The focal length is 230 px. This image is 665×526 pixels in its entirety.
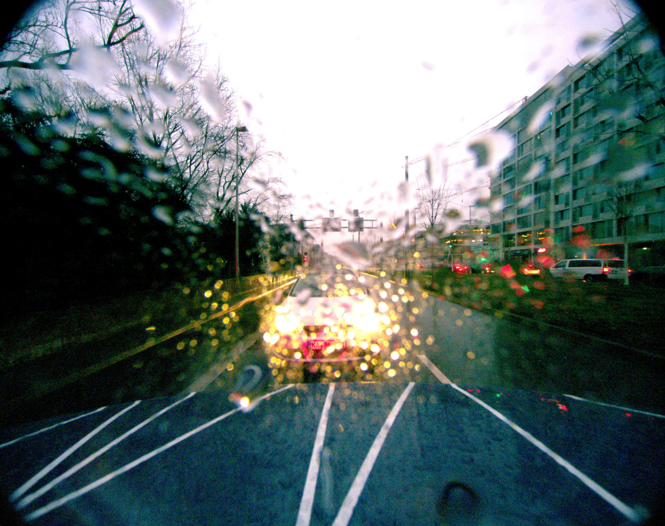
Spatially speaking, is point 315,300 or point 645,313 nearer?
point 315,300

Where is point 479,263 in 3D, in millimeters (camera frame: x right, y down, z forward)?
(40568, -539, 65196)

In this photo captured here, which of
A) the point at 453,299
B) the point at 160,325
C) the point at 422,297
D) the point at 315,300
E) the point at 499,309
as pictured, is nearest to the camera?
the point at 315,300

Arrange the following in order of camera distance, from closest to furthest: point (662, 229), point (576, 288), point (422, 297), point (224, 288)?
1. point (224, 288)
2. point (422, 297)
3. point (576, 288)
4. point (662, 229)

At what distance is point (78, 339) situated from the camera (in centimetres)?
419

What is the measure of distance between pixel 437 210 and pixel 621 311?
29.4 ft

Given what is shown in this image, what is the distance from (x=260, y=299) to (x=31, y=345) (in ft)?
26.0

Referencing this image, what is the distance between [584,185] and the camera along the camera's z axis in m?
35.3

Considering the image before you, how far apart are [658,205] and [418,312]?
1625 inches

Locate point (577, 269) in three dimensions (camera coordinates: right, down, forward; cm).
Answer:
(1902, 32, 1822)

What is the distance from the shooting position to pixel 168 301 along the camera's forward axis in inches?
254

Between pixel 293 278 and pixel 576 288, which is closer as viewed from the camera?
pixel 576 288

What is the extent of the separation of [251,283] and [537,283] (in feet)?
58.0

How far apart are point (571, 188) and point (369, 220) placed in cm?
3504

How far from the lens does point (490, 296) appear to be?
33.7 ft

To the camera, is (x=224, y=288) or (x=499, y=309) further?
(x=224, y=288)

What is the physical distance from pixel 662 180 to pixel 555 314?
3934cm

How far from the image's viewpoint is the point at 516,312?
675 centimetres

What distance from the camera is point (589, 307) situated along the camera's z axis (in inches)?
287

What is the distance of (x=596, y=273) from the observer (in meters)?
16.9

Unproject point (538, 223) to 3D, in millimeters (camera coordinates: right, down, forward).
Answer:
(40191, -8256, 45911)

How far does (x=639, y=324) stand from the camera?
5421mm

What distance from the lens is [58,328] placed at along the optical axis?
154 inches
